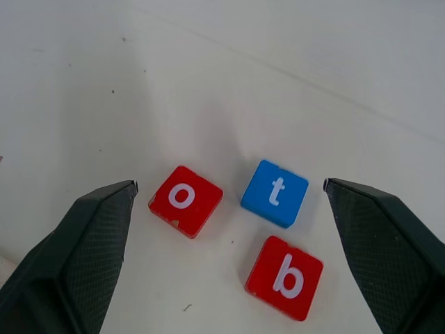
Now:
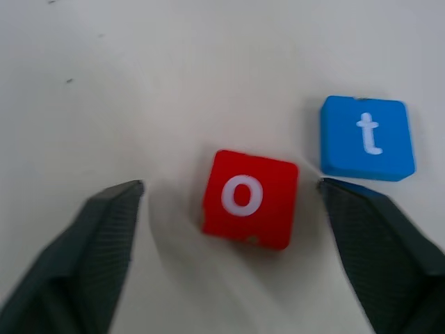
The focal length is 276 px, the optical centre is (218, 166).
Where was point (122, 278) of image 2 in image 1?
on the gripper
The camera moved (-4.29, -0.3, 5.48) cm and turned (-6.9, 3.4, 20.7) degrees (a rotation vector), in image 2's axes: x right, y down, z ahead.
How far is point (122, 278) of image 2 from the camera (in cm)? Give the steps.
In image 1: it moves with the camera, so can't triangulate
Depth ≈ 7.8 cm
